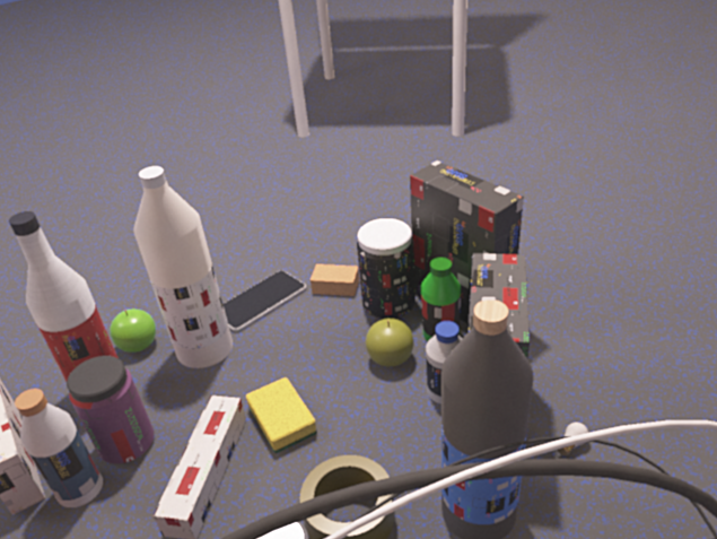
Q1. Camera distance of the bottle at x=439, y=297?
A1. Depth: 94.5 cm.

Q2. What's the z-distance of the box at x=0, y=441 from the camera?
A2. That's 79.8 cm.

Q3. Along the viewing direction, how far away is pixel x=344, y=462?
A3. 78.3 cm.

